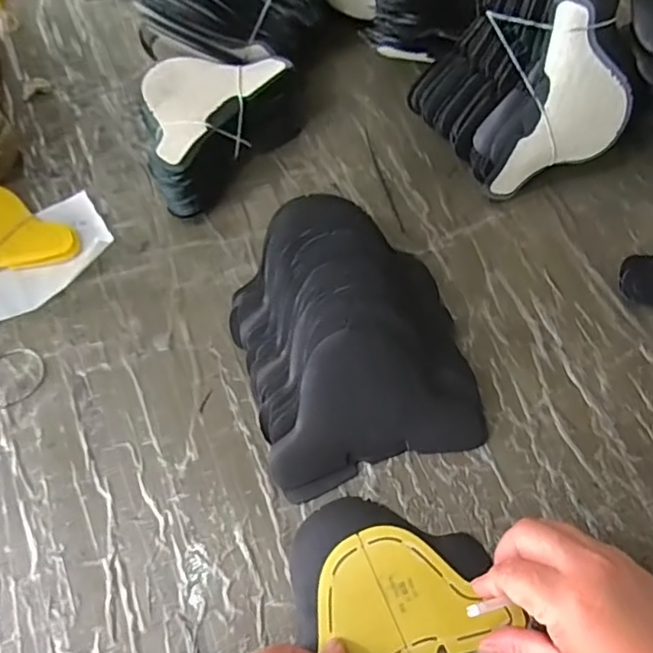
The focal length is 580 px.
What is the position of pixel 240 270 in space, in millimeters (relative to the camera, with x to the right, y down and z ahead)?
(-64, -41, 459)

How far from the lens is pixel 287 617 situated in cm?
32.8

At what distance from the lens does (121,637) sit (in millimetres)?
334

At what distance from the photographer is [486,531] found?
34.0 cm

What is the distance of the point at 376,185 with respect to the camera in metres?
0.486

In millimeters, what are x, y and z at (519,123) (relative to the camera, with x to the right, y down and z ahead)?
(143, -147, 432)

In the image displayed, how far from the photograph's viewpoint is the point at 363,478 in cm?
36.7

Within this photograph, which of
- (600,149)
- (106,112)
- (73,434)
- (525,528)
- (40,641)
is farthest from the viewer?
(106,112)

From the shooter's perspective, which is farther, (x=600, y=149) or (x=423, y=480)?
(x=600, y=149)

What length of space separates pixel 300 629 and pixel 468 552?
0.111 m

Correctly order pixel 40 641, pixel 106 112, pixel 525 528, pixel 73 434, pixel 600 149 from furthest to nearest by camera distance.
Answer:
pixel 106 112 > pixel 600 149 > pixel 73 434 > pixel 40 641 > pixel 525 528

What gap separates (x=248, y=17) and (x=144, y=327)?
0.860 ft

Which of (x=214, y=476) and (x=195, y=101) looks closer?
(x=214, y=476)

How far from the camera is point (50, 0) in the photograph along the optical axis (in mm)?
620

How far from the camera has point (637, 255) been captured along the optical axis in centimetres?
42.6

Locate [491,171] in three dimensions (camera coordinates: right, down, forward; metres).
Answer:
(0.128, -0.117, 0.449)

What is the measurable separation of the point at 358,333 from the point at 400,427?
66mm

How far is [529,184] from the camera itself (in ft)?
1.537

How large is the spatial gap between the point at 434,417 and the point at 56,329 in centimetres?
28.2

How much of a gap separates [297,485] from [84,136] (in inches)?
14.16

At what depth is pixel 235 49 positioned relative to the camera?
502 millimetres

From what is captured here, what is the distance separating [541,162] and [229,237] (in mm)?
248

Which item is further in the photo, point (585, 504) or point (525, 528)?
point (585, 504)
